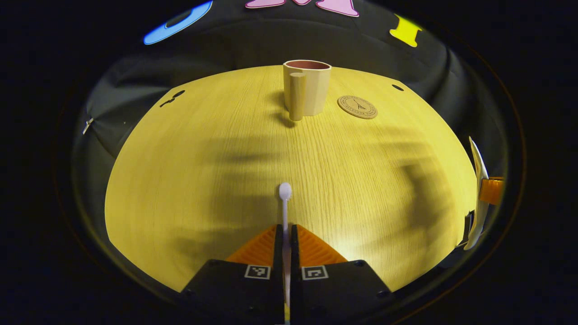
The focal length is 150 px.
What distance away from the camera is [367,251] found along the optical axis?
120 mm

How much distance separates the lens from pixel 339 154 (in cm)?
19.2

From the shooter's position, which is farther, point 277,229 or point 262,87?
point 262,87

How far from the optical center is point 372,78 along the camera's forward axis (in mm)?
378

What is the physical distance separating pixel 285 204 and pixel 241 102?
250 millimetres

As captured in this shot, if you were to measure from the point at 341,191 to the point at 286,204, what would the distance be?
0.068m

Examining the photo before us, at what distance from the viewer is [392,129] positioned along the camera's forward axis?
0.224 metres

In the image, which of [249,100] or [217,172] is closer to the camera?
[217,172]

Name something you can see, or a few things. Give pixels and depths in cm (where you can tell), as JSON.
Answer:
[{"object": "coaster", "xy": [357, 106], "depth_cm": 25.5}, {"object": "cup", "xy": [308, 85]}, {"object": "tabletop", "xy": [190, 181], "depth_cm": 17.0}, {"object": "toothbrush", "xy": [285, 198], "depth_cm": 15.3}]

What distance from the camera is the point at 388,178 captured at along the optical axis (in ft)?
0.556

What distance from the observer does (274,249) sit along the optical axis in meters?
0.093

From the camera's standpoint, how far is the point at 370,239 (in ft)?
0.420

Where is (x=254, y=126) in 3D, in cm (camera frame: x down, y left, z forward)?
(-7.2, 5.6, 22.4)

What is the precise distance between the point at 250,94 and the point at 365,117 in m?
0.253

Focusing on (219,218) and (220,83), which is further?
(220,83)

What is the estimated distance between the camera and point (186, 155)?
0.634ft

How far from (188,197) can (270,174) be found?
0.389 ft

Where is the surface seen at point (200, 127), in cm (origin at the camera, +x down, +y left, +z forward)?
(-8.0, 16.5, 22.8)
